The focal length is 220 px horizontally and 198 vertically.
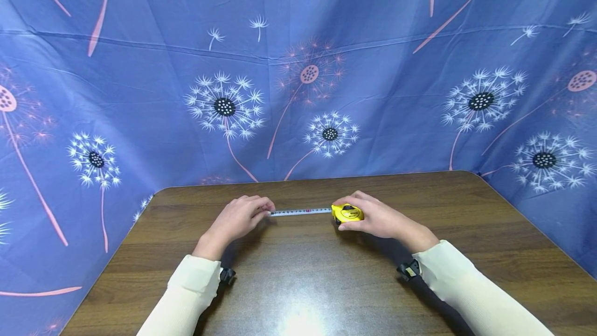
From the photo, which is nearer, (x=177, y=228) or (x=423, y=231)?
(x=423, y=231)

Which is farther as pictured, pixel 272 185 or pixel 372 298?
pixel 272 185

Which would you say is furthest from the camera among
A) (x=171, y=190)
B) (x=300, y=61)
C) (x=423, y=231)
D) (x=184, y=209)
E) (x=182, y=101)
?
(x=171, y=190)

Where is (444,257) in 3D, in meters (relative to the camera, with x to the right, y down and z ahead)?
(0.240, 0.156, 0.341)

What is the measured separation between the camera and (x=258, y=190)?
0.668 metres

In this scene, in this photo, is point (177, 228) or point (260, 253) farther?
point (177, 228)

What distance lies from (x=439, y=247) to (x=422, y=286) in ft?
0.425

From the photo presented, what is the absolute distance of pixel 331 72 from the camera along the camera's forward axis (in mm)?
469

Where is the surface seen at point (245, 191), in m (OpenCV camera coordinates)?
(-0.150, 0.080, 0.678)

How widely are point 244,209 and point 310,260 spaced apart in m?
0.194

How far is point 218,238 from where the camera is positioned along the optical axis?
15.60 inches

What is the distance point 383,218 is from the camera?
1.348 ft

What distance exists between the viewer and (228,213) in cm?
44.5

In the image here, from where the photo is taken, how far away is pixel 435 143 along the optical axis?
63.7 centimetres

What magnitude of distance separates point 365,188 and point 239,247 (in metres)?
0.397

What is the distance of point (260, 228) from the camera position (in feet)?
1.804

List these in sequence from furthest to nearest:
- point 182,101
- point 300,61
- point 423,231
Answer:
1. point 182,101
2. point 300,61
3. point 423,231

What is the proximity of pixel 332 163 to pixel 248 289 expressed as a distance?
415 millimetres

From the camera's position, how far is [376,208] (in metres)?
0.427

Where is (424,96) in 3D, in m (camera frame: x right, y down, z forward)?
(0.322, -0.195, 0.532)

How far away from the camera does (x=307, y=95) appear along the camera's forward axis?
19.74 inches

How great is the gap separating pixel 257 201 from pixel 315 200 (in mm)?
206

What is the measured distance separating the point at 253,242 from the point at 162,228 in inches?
9.75
